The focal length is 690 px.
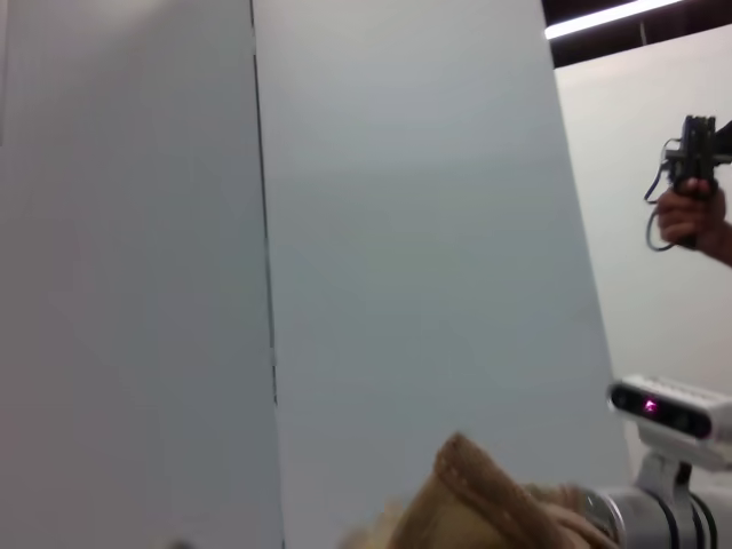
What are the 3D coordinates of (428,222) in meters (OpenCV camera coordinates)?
(0.092, -0.072, 0.914)

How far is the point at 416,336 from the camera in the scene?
0.89m

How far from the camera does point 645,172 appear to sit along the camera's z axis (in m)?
2.94

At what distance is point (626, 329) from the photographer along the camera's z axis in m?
2.76

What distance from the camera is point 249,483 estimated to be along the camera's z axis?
2.791 feet

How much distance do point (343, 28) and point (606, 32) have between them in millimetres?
3775

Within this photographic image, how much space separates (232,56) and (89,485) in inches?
24.61

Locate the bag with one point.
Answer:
(480,504)

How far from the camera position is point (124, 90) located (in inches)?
29.82

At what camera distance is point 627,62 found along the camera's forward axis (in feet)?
10.27

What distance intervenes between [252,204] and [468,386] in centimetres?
38.3

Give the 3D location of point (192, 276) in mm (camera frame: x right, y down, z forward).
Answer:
(-195, -2, 823)

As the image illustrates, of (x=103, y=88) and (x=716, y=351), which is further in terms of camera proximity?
(x=716, y=351)

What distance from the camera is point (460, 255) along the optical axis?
0.89 metres

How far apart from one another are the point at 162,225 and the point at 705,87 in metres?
2.85

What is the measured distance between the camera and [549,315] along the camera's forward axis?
0.85m

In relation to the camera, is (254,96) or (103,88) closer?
(103,88)
